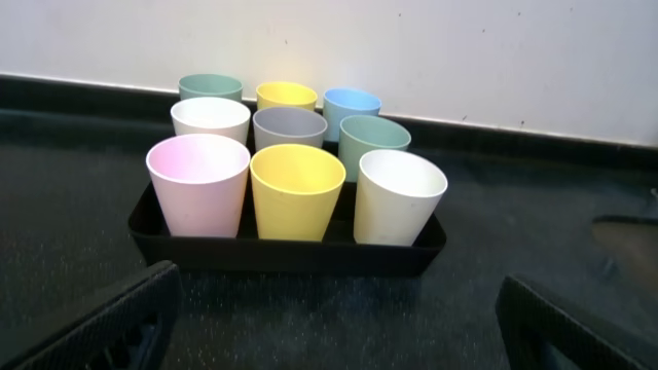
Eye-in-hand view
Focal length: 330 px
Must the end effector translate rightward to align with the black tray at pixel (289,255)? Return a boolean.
False

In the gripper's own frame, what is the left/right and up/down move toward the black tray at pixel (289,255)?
Left by 3.5 cm / down by 9.4 cm

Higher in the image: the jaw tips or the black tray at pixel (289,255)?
The black tray at pixel (289,255)

